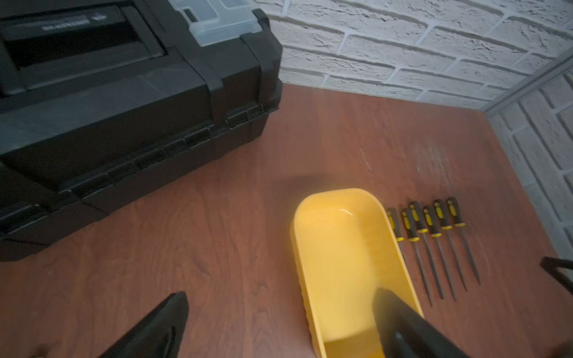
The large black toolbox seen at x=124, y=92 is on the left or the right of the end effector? Left for the large black toolbox seen at x=124, y=92.
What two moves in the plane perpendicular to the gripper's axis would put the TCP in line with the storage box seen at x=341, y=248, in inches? The gripper should go 4.2 in right and 6.8 in down.
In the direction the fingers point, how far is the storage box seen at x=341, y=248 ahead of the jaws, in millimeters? 211 mm along the approach axis.
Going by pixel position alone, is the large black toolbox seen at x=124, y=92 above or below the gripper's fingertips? The large black toolbox seen at x=124, y=92 appears above the gripper's fingertips in the frame.
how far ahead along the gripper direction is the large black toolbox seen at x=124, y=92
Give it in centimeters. Roughly 13.8 cm ahead of the tips.
